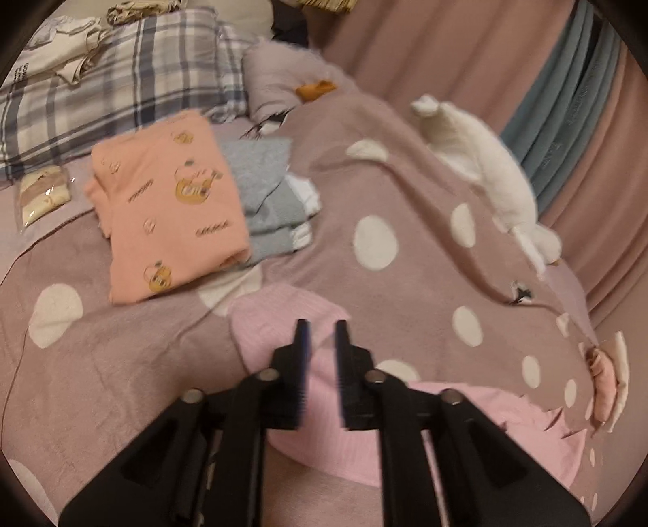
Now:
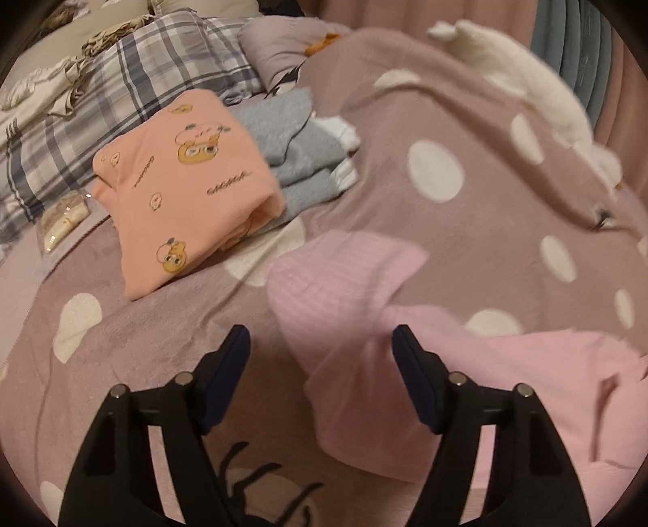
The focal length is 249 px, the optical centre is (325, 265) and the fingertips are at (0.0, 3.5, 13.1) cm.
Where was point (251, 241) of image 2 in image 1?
[219, 275]
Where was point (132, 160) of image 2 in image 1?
[131, 173]
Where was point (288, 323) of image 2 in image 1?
[246, 349]
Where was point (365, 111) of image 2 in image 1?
[332, 176]
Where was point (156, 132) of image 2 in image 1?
[157, 155]
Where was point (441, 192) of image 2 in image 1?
[375, 262]
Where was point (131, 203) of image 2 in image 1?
[125, 216]
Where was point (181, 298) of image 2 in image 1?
[161, 314]
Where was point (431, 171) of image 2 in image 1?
[372, 243]
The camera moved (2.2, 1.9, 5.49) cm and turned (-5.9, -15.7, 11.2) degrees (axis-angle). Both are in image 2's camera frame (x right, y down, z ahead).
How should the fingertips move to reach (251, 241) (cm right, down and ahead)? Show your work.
Match in image 1: (219, 275)
Lens distortion: too large to triangulate
Depth by eye ≈ 17.9 cm
Right of the camera ≈ -5.5 cm
Down from the camera ≈ -1.8 cm
From the fingertips = (right, down, depth) − fingertips = (-5.5, -1.8, 17.9) − (0.0, 3.5, 13.1) = (-5.5, -5.3, 4.8) cm
If I closed now, would that point be between the fingertips? no
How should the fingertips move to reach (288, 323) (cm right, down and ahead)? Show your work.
Match in image 1: (246, 349)
Lens distortion: too large to triangulate
Depth by eye ≈ 14.2 cm
Right of the camera = (x − centre x) × depth ÷ focal length = (288 − 325) × 14.2 ÷ 249 = -2.1 cm
Down from the camera = (y − centre y) × depth ÷ focal length = (323 − 265) × 14.2 ÷ 249 = 3.3 cm
From the fingertips = (right, down, depth) − fingertips = (-2.1, 3.3, 14.2) − (0.0, 3.5, 13.1) = (-2.1, -0.2, 1.1) cm
If I closed now, would that point be between the fingertips? maybe
